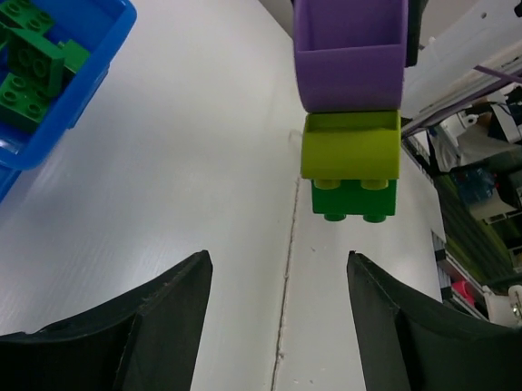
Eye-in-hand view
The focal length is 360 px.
Which of the green square plastic brick near [34, 58] or the yellow-green lego near [349, 145] leaves more empty space between itself and the bottom of the image? the green square plastic brick
If the yellow-green lego near [349, 145] were shoved sideways into the green lego near [23, 103], which side of the yellow-green lego near [349, 145] would take the hit, left or right, as the camera sees it? left
If the green square plastic brick near [34, 58] and the yellow-green lego near [349, 145] were accidentally swapped, on which side of the yellow-green lego near [349, 145] would the green square plastic brick near [34, 58] then be, right or left? right
Lowering the maximum range of a depth filter until one of the yellow-green lego near [349, 145] or the green square plastic brick near [34, 58] is dropped, which goes first? the green square plastic brick
If two balls were rolled at equal speed straight from the camera, one to the yellow-green lego near [349, 145] and one to the green square plastic brick near [34, 58], which object would be hit later, the yellow-green lego near [349, 145] or the green square plastic brick near [34, 58]? the green square plastic brick
